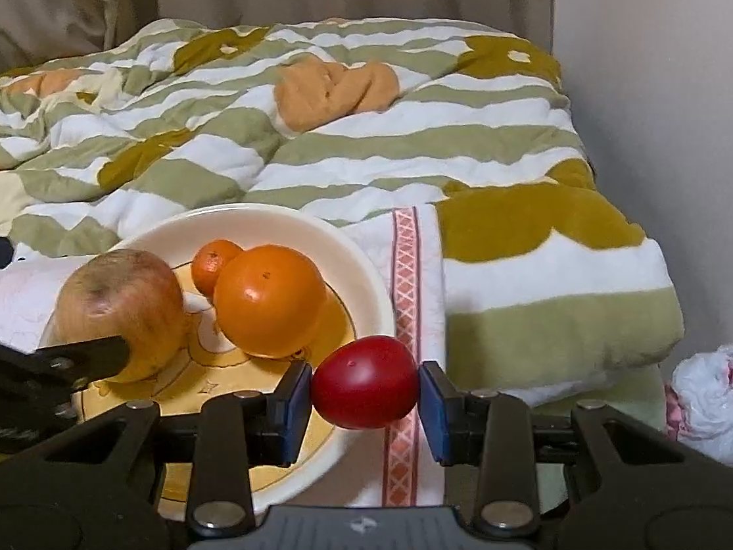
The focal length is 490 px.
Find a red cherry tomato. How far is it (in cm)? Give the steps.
Location: (367, 384)
Edge pixels: (361, 338), (367, 428)
Span in the image = √((367 - 361)² + (428 - 338)²) = 90 px
Physical span ≈ 2.6 cm
Distance = focal length × physical span / span in the image = 490 × 2.6 / 90 = 14.2 cm
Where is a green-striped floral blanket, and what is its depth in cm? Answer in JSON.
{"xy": [64, 155], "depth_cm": 77.4}
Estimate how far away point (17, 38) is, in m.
1.10
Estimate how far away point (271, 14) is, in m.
1.25
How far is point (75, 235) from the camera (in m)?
0.57
